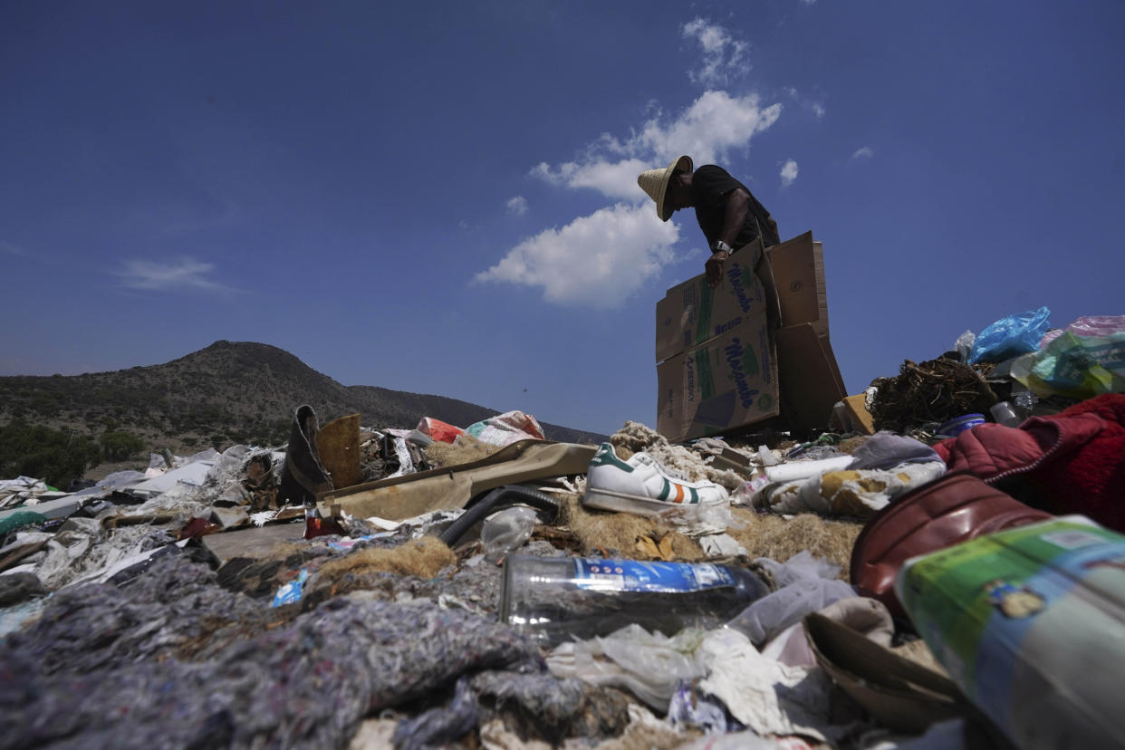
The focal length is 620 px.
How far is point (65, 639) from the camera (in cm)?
53.4
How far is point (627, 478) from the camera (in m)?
0.94
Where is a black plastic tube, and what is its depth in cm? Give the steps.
Location: (500, 503)
Endpoints: (437, 538), (549, 495)
Span in pixels = √((549 − 437)² + (538 − 495)²) = 120 px
True span ≈ 19.3 cm
Distance = focal length × true span ÷ span in pixels = 620 × 19.3 ÷ 120 = 99.7 cm
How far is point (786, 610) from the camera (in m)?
0.59
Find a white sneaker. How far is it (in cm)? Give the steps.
Location: (644, 485)
Endpoints: (586, 476), (728, 499)
Span in pixels = √((728 − 586)² + (499 − 476)²) = 144 px
True span ≈ 22.0 cm
Distance = focal length × true span ÷ span in pixels = 620 × 22.0 ÷ 144 = 94.7 cm
